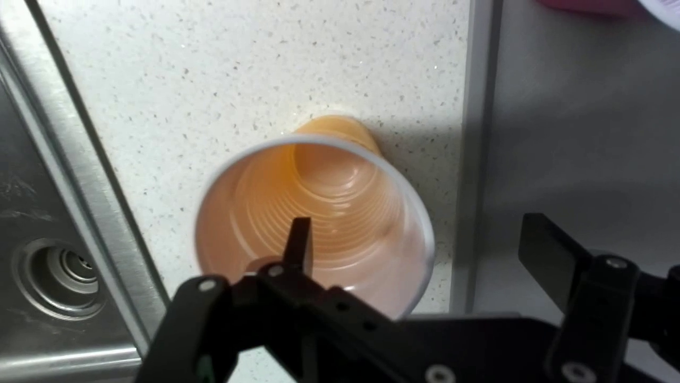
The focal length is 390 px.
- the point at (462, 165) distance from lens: 10 inches
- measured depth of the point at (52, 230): 18 inches
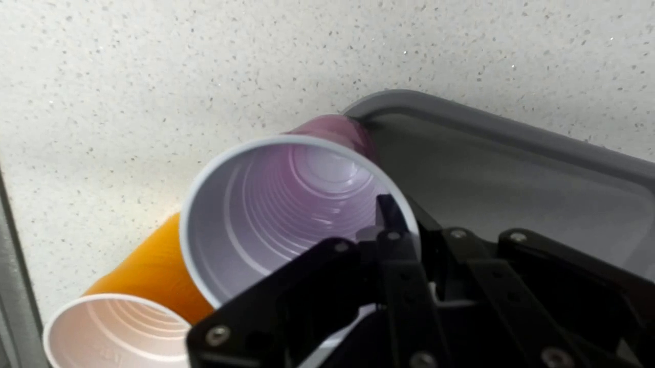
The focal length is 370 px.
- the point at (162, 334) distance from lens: 11 inches
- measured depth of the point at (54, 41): 10 inches
